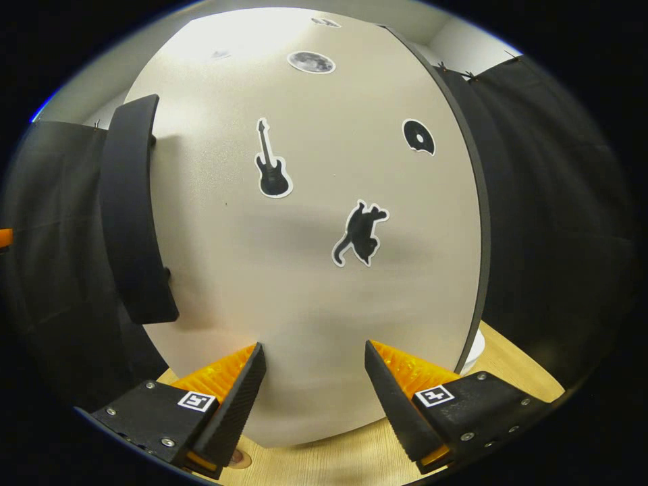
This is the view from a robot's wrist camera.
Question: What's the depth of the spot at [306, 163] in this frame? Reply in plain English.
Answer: From where the picture was taken, the spot at [306, 163] is about 13.5 cm away.

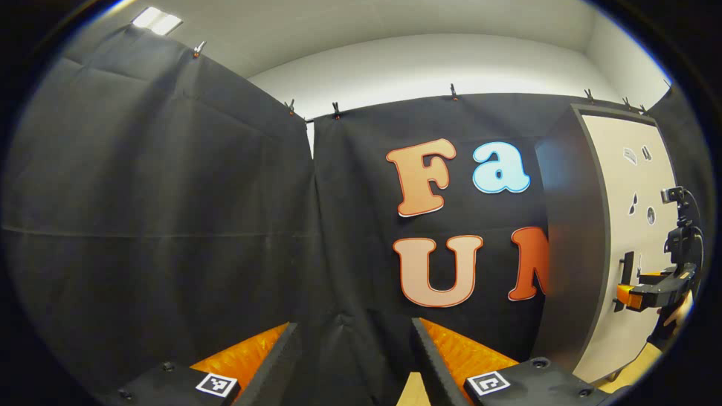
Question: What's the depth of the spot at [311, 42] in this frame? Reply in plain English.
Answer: From where the picture was taken, the spot at [311, 42] is about 163.1 cm away.

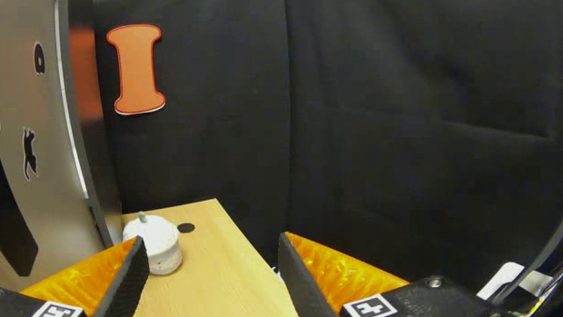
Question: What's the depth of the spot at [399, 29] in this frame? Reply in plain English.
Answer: From where the picture was taken, the spot at [399, 29] is about 60.3 cm away.

